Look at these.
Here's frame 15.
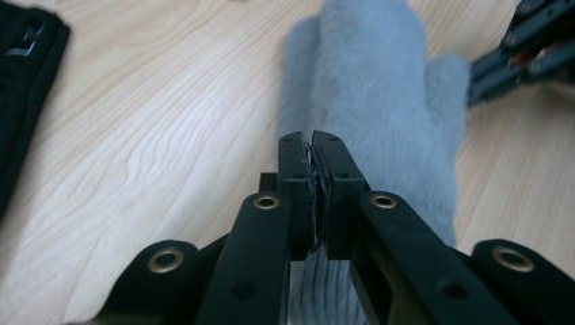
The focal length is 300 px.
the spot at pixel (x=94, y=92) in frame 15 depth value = 19.5 cm
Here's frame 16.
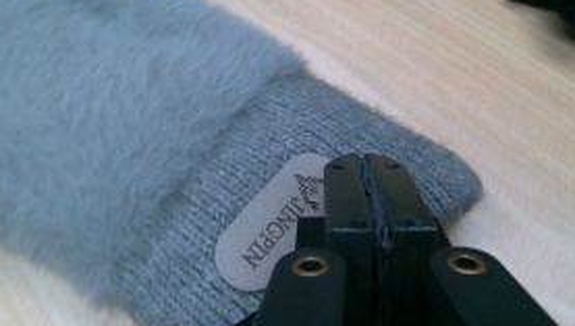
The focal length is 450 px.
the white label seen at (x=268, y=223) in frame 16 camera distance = 11.0 cm
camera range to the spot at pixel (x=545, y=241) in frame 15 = 21.3 cm
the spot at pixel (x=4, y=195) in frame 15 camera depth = 15.2 cm
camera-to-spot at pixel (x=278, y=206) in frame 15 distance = 7.5 cm
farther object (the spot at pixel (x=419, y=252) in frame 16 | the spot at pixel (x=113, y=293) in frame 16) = the spot at pixel (x=113, y=293) in frame 16
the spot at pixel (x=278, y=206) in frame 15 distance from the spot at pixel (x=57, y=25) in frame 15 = 22.5 cm
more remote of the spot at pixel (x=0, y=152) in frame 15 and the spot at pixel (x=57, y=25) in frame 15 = the spot at pixel (x=57, y=25) in frame 15
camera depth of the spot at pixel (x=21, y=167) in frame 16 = 12.9 cm
